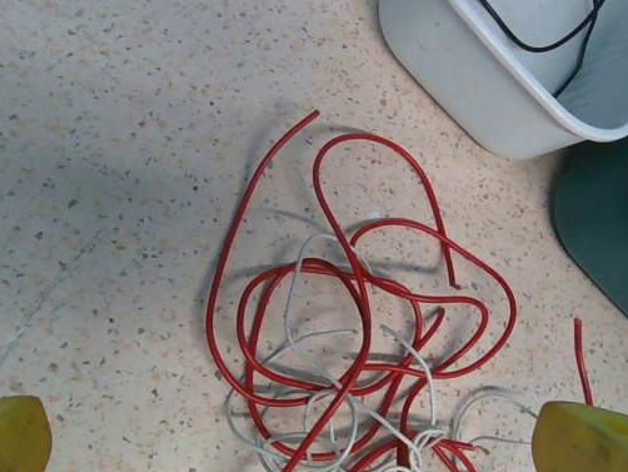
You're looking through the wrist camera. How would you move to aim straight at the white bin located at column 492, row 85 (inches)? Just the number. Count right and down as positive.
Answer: 4.1, -1.3
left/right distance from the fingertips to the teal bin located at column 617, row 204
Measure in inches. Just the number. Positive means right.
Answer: 7.0
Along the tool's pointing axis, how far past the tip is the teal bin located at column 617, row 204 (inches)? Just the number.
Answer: 7.1
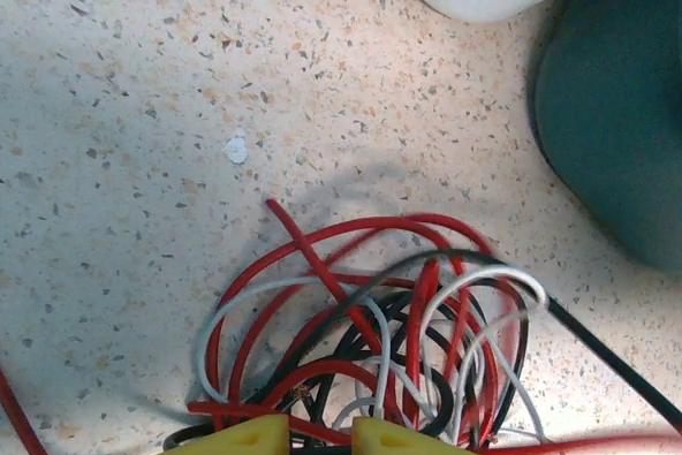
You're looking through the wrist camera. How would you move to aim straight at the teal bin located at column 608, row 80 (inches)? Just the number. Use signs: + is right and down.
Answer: 3.9, -2.5
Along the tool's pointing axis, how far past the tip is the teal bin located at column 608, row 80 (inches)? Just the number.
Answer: 4.0
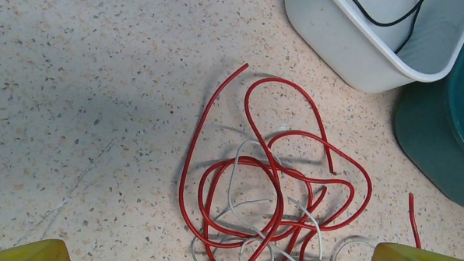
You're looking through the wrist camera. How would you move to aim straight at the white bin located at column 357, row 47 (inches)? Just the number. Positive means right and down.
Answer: 4.5, -1.3
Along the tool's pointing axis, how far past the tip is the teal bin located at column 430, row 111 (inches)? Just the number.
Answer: 7.3
